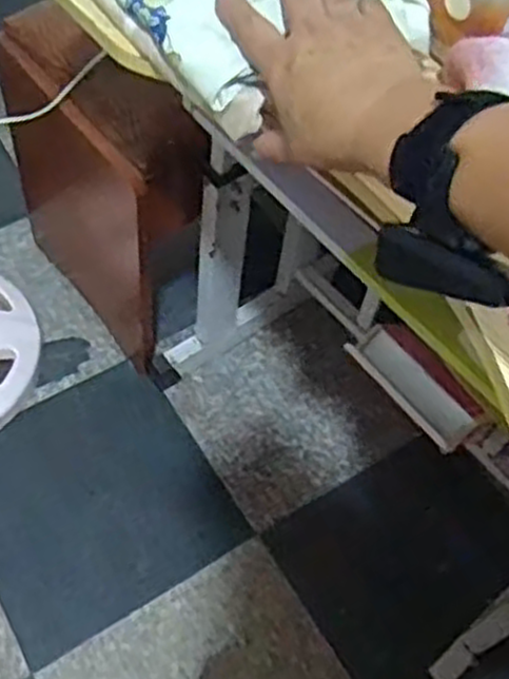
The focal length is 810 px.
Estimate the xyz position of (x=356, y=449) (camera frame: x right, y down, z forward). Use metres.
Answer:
(0.137, 0.147, 1.112)

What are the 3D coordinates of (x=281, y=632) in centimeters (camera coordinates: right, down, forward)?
(3.1, 33.8, 97.1)

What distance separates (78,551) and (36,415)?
0.191m

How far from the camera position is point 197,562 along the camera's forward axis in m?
1.024

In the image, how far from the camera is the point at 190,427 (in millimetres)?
1106

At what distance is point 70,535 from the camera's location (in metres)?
1.025

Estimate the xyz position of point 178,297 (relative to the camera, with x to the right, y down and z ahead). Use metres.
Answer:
(-0.114, -0.063, 1.208)

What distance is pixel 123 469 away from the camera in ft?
3.532

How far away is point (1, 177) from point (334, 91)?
38.63 inches

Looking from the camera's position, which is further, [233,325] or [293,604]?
[233,325]

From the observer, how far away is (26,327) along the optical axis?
112.6 cm

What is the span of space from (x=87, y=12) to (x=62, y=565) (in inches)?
27.32

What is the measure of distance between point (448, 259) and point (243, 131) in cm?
16.5

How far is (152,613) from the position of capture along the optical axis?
981 millimetres

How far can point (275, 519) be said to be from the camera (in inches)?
41.66

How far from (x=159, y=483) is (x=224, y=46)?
705 mm

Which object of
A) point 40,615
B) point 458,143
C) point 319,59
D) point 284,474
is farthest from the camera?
point 284,474

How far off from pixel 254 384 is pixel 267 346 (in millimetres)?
68

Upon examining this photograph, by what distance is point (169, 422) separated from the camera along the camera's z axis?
1.108 meters

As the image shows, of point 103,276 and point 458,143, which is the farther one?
point 103,276

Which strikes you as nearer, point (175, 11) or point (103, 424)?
point (175, 11)

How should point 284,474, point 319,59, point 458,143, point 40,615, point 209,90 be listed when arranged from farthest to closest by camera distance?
point 284,474
point 40,615
point 209,90
point 319,59
point 458,143

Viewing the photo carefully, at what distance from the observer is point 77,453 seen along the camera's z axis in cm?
107.9
